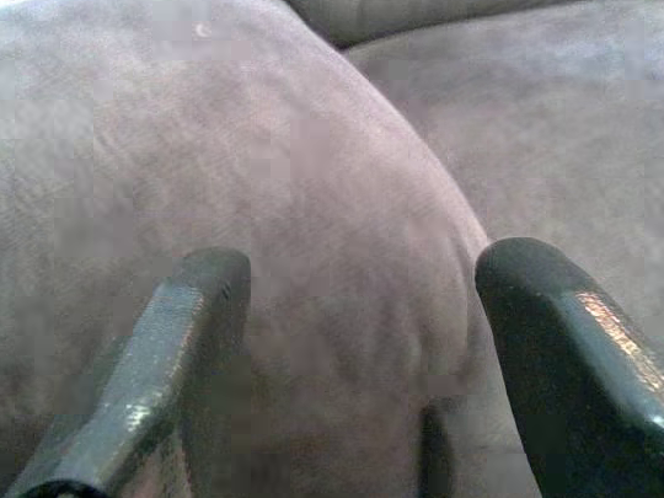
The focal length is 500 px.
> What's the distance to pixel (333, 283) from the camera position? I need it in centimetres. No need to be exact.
Approximately 15 centimeters.
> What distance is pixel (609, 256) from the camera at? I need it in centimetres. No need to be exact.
Approximately 27 centimeters.
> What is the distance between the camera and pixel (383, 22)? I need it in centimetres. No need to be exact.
Approximately 59 centimeters.
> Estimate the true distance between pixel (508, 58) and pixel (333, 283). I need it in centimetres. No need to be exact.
Approximately 34 centimeters.
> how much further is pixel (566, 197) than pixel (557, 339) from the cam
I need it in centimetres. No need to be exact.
Approximately 22 centimeters.
